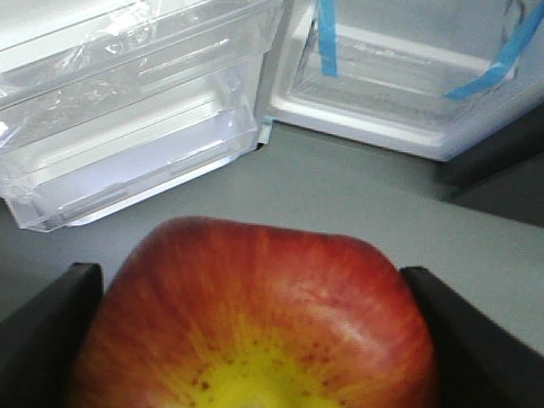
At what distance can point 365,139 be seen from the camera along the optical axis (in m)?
1.099

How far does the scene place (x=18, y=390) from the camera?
8.2 centimetres

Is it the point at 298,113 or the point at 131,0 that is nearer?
the point at 131,0

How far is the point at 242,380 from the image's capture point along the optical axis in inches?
3.73

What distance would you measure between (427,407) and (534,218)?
1.042 meters

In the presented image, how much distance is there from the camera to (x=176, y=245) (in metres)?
0.105

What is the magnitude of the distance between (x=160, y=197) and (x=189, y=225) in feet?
3.296

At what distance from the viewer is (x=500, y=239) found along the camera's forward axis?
1.130m

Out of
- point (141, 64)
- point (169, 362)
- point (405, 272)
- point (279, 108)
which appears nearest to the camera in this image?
point (169, 362)

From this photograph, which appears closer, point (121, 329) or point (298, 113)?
point (121, 329)

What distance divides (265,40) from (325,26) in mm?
358

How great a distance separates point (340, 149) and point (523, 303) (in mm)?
452

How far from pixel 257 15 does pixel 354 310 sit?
323 mm

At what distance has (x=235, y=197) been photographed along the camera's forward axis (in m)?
1.105

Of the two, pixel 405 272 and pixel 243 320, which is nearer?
pixel 243 320

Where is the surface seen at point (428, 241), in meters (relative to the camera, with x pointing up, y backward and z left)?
(-0.073, -1.115, -0.304)

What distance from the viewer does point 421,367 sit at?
10.7 centimetres

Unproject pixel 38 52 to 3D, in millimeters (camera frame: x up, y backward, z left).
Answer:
(109, -392, 167)

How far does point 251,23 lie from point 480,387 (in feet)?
1.135

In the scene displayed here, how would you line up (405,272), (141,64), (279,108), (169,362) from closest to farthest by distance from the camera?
1. (169,362)
2. (405,272)
3. (141,64)
4. (279,108)

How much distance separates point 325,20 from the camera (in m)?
0.736

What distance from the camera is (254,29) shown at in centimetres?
40.4

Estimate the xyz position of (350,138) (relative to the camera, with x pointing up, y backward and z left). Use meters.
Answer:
(0.130, -1.100, -0.154)
